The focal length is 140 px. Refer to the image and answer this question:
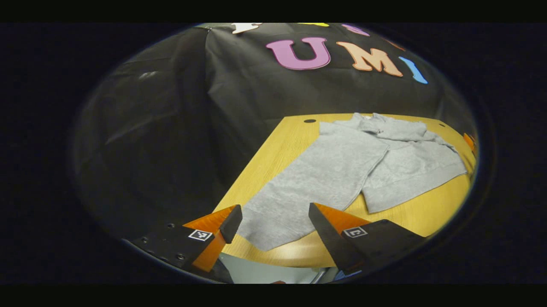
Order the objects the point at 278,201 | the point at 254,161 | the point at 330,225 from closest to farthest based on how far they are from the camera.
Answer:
the point at 330,225 → the point at 278,201 → the point at 254,161

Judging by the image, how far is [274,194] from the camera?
0.681ft

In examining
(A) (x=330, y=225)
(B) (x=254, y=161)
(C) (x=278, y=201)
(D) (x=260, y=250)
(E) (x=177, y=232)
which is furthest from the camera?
(B) (x=254, y=161)

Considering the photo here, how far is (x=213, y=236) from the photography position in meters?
0.071

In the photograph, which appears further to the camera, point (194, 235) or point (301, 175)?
point (301, 175)

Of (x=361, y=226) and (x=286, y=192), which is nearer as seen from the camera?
(x=361, y=226)

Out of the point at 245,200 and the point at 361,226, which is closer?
the point at 361,226

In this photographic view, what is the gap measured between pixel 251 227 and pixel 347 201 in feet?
0.453

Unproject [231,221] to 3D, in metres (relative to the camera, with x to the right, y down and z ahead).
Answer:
(-0.039, 0.071, 0.111)

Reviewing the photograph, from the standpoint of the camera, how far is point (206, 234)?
0.228 ft

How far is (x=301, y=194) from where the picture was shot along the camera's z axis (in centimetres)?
19.8

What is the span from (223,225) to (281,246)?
85 millimetres

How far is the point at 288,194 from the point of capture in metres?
0.203

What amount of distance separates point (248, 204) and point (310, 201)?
3.69 inches

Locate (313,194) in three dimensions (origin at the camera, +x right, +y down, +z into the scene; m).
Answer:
(0.062, 0.066, 0.193)

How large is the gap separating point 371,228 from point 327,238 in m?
0.038

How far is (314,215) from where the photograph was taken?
0.130m

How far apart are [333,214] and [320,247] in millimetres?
60

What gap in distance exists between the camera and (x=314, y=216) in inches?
5.04

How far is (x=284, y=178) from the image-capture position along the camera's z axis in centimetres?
23.8

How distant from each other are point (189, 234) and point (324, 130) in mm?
393

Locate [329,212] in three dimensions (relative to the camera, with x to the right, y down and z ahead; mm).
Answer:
(53, 60, 112)

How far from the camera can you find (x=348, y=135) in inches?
11.59
